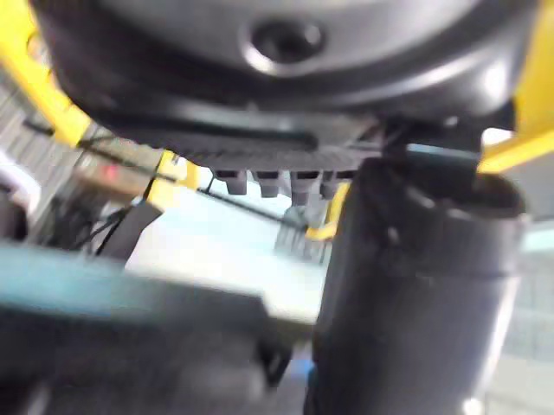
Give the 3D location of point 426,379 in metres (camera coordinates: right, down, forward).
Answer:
(0.027, 0.032, 0.051)

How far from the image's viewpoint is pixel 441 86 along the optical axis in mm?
41

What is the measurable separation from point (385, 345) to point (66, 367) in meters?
0.104

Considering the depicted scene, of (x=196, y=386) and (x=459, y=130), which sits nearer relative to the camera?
(x=459, y=130)

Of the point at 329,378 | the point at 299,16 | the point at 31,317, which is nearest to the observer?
the point at 299,16

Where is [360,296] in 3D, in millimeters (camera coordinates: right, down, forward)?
(15, 16, 55)

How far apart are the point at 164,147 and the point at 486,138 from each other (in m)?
0.069

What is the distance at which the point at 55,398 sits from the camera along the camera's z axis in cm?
8.0

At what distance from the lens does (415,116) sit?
0.149 ft

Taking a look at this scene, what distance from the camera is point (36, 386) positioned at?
78mm

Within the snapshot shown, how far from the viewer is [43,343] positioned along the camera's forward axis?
8.5 cm

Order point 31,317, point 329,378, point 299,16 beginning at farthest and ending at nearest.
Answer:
point 31,317 > point 329,378 > point 299,16

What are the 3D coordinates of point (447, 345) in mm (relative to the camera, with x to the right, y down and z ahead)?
(30, 24, 49)

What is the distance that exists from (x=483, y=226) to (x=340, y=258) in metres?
0.028

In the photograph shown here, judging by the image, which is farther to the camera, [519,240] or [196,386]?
[196,386]

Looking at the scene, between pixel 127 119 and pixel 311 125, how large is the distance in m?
0.035

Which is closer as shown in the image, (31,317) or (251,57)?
(251,57)

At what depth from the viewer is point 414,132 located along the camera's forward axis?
4.9 centimetres

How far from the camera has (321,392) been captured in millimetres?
65

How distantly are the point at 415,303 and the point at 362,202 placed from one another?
0.022 m

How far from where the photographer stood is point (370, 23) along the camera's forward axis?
0.036 meters

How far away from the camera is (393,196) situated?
0.049 meters
